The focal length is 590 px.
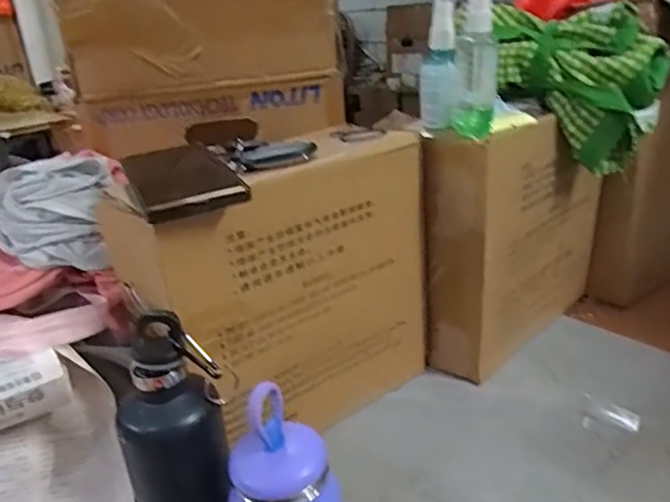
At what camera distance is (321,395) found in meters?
0.596

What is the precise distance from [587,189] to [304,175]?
409 mm

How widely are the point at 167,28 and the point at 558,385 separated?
61.1 centimetres

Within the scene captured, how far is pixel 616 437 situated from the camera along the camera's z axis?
0.568 metres

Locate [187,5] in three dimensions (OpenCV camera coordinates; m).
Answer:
(-0.176, -0.293, 0.716)

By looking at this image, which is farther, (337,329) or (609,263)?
(609,263)

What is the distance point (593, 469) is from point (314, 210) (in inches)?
13.72

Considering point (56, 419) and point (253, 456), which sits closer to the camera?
point (253, 456)

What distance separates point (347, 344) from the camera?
60.1 centimetres

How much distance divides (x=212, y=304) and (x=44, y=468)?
17.4 cm

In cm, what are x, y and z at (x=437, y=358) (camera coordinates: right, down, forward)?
(12.0, 12.6, 69.1)

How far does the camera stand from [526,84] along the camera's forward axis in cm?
65.9

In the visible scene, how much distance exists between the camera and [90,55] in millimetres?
689

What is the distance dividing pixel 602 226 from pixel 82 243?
0.646 m

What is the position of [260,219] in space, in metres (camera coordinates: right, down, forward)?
(-0.062, -0.026, 0.493)

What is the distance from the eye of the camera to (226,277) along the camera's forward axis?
1.585ft

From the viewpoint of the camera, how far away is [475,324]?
64.0 cm

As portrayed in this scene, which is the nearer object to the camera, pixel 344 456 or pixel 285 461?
pixel 285 461

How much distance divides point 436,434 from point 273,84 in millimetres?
445

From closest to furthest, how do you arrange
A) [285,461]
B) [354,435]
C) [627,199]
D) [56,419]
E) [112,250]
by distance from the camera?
1. [285,461]
2. [56,419]
3. [112,250]
4. [354,435]
5. [627,199]

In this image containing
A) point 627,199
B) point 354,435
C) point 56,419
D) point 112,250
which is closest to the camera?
point 56,419

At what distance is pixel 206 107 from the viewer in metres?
0.729

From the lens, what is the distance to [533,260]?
68.2cm
